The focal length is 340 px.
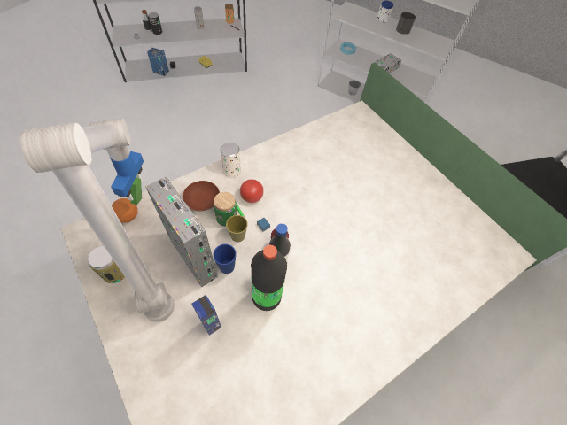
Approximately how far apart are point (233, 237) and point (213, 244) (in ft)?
0.248

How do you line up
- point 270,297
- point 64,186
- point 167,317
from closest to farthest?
point 64,186 → point 270,297 → point 167,317

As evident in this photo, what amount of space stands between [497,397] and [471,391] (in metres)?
0.114

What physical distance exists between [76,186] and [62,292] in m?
1.373

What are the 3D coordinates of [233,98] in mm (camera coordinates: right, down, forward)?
(-363, -827, 2433)

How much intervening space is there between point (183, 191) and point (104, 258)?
13.41 inches

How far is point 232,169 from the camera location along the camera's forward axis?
1191mm

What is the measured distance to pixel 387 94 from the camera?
1372 millimetres

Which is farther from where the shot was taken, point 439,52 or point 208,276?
point 439,52

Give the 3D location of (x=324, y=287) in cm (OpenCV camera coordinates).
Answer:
(12.7, 23.1, 103.2)

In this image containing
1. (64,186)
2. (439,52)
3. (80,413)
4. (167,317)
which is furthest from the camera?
(439,52)

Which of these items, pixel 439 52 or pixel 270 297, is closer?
pixel 270 297

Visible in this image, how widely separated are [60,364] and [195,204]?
3.256 ft

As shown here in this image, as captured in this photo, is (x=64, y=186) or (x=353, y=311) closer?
(x=64, y=186)

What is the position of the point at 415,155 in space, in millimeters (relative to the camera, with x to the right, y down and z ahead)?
(533, -231, 1356)

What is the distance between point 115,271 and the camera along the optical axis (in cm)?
94.6

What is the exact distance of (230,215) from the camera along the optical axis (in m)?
1.071

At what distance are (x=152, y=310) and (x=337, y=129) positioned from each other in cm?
98.2

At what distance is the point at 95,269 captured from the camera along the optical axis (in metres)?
0.912

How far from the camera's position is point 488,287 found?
106.8 centimetres

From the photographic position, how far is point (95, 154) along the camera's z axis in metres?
2.074

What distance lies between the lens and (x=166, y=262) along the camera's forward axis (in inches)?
40.97

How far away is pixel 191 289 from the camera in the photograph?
39.36 inches
